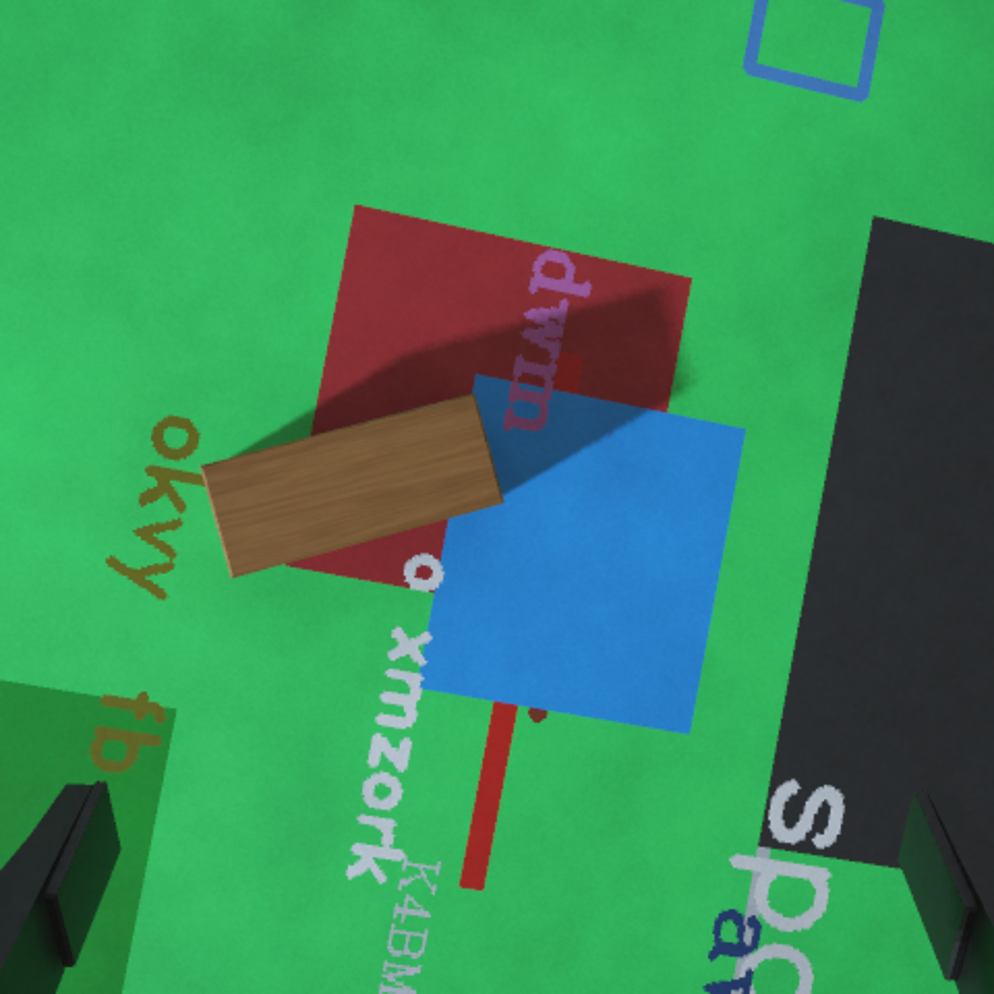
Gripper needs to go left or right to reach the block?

Left

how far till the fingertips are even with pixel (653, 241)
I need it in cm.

18.5cm

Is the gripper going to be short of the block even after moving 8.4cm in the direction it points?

Yes

